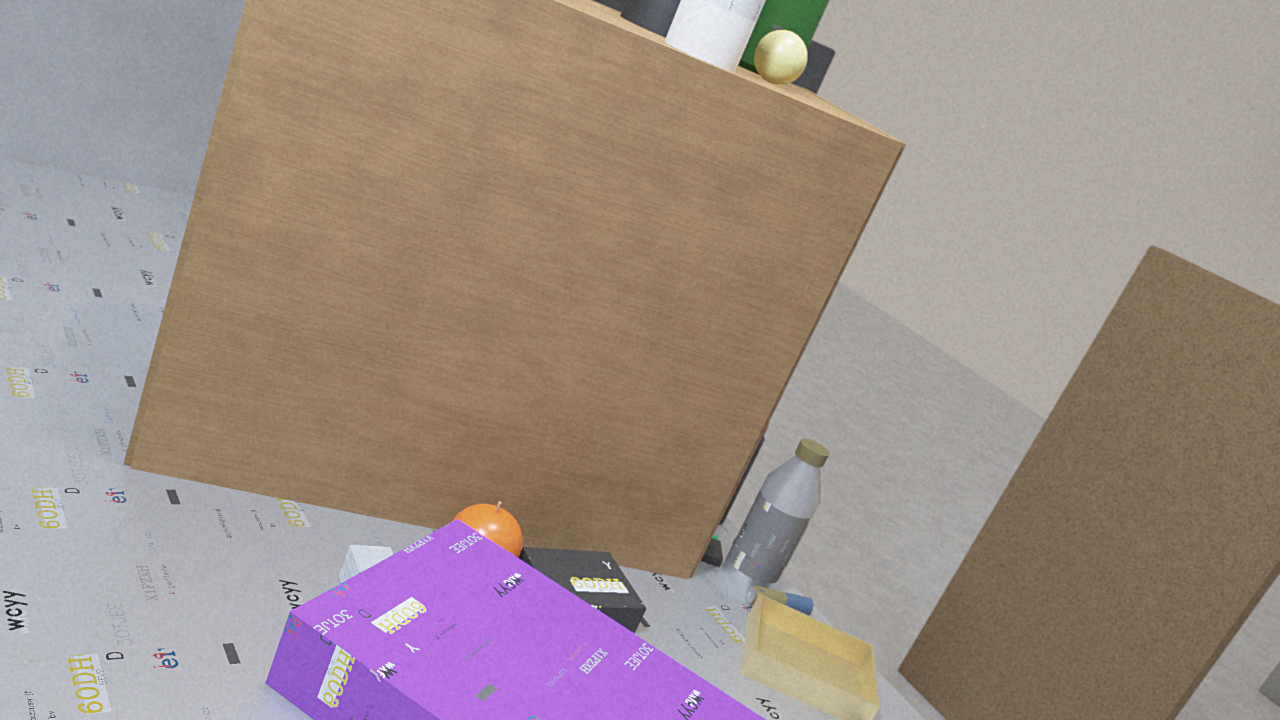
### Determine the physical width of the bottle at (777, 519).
5 cm

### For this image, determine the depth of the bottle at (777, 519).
99 cm

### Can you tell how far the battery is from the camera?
100 cm

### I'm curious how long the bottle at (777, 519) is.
16 cm

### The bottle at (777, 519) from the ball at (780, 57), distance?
42 cm

